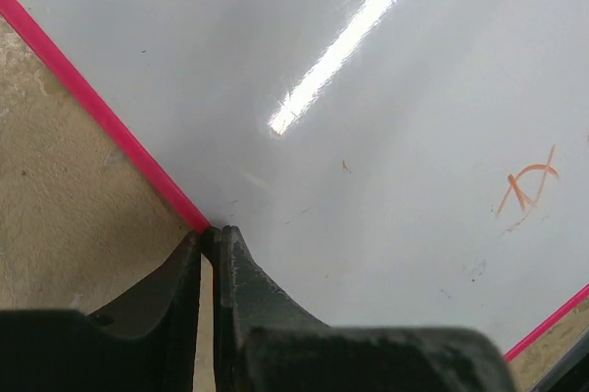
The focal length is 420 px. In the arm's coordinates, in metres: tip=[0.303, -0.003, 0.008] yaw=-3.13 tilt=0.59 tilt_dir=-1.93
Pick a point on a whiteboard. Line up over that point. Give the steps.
Whiteboard: at (369, 81)
Spot straight below the gripper: (212, 232)
Offset right in the picture ~ 0.058 m
Offset up in the picture ~ 0.052 m
Picture right, in the arm's axes = (cos(yaw), sin(yaw)) = (cos(-3.13), sin(-3.13)) = (-1.000, -0.012)
Picture up, in the arm's axes = (-sin(yaw), cos(yaw)) = (0.012, -1.000)
Move = offset right * picture right + offset up * picture up = 0.058 * (-1.000, -0.012) + 0.052 * (0.012, -1.000) = (-0.057, -0.053) m
Target = tip + move = (0.303, -0.003) + (-0.057, -0.053) = (0.246, -0.056) m
Distance to move = sqrt((-0.057)**2 + (-0.053)**2) = 0.078 m
Lined up to begin with (within 0.02 m)? 0.078 >= 0.02, so no
